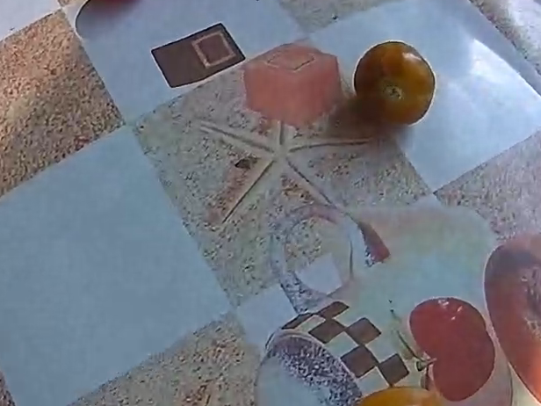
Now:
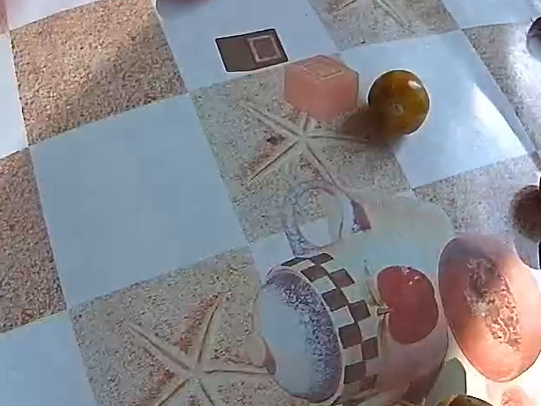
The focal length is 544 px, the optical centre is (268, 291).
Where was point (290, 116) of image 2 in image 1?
[260, 128]
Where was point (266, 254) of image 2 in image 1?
[260, 318]
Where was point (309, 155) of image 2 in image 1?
[293, 175]
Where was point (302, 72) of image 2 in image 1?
[266, 69]
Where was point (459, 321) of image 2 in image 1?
[522, 354]
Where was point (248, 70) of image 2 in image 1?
[198, 80]
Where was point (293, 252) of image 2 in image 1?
[295, 308]
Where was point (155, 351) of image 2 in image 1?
out of view
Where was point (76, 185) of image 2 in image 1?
[11, 270]
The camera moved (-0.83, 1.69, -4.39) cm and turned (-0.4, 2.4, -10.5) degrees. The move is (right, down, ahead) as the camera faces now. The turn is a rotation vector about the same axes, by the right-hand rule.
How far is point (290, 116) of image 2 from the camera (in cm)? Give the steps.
In image 1: (260, 128)
Lens distortion: too large to triangulate
Depth: about 19.5 cm
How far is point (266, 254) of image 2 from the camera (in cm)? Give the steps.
In image 1: (260, 318)
Lens distortion: small
Without the rotation = (260, 318) rotated by (0.4, -2.4, 10.5) degrees = (233, 310)
Disparity in y = 310 - 254 = 56 px
Pixels from centre = 310 - 291 = 19 px
Depth = (focal length * move down - pixels from centre * move ahead) / disparity = (544 * 1.69 - 19 * (-4.39)) / 56 = (919.36 - (-83.41)) / 56 = 1002.77 / 56 = 17.9 cm
